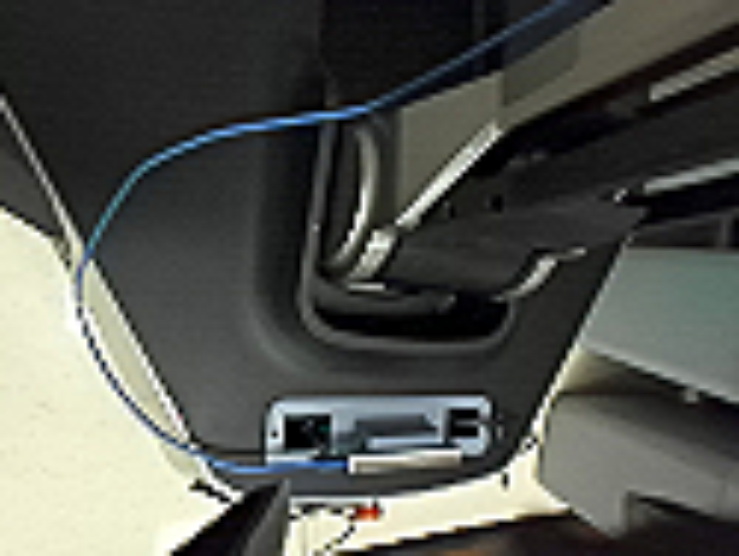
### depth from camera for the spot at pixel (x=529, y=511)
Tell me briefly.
Approximately 1075 mm.

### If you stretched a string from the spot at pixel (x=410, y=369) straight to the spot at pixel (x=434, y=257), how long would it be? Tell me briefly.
Looks like 119 mm.

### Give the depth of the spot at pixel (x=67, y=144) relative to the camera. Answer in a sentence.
The camera is 344 mm from the spot at pixel (x=67, y=144).

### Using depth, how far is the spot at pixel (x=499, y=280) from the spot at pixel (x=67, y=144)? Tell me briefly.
~320 mm

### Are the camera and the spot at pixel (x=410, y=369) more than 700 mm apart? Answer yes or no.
no

